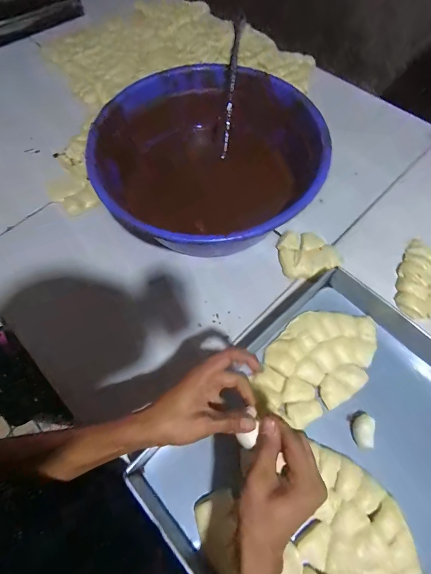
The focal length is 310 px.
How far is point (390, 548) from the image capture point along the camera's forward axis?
1.357 feet

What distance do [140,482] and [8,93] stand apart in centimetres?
121.5

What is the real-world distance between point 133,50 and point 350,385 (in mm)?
1056

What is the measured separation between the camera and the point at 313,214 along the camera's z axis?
638 mm

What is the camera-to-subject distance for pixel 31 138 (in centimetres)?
117.9

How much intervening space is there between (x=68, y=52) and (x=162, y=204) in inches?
22.88

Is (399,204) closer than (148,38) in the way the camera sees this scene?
Yes

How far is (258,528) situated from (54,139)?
142.1cm

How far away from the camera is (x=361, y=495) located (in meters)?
0.43

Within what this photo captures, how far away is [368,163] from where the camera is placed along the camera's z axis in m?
0.68

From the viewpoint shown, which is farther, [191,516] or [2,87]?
[2,87]

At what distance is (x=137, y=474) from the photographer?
0.46 meters

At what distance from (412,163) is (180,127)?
20.81 inches

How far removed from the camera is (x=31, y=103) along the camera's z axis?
1.10m

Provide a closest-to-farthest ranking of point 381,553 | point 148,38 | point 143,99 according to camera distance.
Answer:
point 381,553 → point 143,99 → point 148,38

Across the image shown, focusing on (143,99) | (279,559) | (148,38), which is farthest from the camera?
(148,38)

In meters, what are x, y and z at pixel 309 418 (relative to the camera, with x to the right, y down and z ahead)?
(0.147, 0.207, 0.487)

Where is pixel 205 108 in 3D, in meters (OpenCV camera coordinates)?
(-0.021, -0.400, 0.695)

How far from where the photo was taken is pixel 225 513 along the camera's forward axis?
0.42 m

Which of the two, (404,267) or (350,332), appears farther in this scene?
(404,267)

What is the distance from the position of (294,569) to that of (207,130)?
0.81 m

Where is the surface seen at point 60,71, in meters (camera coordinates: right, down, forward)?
(-0.516, -0.721, 1.037)

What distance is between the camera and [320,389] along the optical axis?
0.50m
